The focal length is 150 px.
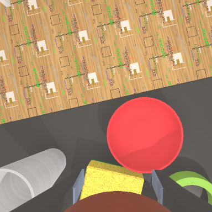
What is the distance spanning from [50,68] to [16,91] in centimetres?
32.5

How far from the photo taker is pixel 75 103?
121.7 cm

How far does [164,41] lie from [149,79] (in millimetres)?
307

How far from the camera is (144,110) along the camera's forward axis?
26.0 cm

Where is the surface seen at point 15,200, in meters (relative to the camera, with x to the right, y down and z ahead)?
(-0.118, 0.123, 0.213)

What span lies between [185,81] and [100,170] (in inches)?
43.47

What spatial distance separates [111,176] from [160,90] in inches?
6.42

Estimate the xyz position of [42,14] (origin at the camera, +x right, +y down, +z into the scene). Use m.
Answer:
(-0.484, -0.707, 1.246)

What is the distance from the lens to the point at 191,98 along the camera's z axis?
25.7cm

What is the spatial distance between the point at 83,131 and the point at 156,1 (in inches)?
50.06

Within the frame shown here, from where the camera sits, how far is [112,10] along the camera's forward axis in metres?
1.18

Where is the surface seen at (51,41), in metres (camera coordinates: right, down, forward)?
(-0.416, -0.501, 1.239)

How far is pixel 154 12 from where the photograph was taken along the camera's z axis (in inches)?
44.93

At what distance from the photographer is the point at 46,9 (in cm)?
124.2

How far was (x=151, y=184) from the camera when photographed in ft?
0.87

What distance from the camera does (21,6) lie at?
1.27 m

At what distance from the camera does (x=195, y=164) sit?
0.26 meters
